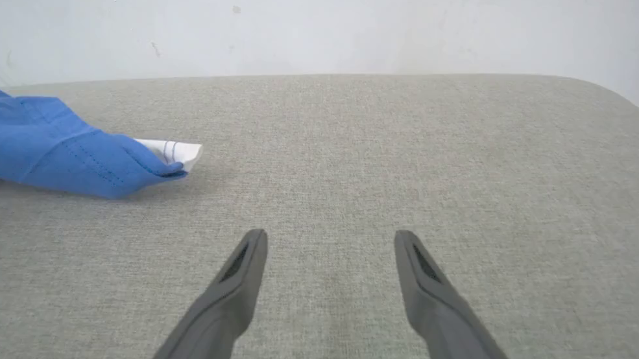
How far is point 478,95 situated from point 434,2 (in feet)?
0.60

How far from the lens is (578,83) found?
0.35m

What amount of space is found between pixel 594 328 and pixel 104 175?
250 millimetres

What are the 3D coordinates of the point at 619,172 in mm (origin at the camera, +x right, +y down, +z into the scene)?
(212, -7, 212)

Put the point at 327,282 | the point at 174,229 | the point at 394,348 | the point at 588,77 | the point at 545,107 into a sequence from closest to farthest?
the point at 394,348 < the point at 327,282 < the point at 174,229 < the point at 545,107 < the point at 588,77

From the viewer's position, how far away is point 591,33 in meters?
0.43

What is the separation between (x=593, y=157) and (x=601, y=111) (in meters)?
0.10

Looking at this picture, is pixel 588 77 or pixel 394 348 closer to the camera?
pixel 394 348

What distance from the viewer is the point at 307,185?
0.20m

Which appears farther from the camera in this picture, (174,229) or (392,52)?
(392,52)

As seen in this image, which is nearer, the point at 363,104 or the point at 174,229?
the point at 174,229

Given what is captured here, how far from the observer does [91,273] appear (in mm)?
155

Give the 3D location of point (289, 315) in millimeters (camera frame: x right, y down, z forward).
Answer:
(-14, 60, 135)

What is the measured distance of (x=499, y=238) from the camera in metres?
0.17

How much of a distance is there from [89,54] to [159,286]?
48.6cm

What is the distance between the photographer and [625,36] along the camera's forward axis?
0.43 m

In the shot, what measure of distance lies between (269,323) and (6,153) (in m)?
0.16

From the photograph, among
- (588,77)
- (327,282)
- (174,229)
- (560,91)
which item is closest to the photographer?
(327,282)

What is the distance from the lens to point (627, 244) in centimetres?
16.0

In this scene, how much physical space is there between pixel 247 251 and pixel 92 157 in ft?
0.42

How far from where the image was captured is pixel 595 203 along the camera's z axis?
186 millimetres

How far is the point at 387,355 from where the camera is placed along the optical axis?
12.1 centimetres

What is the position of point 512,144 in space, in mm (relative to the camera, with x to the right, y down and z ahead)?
(146, -27, 238)
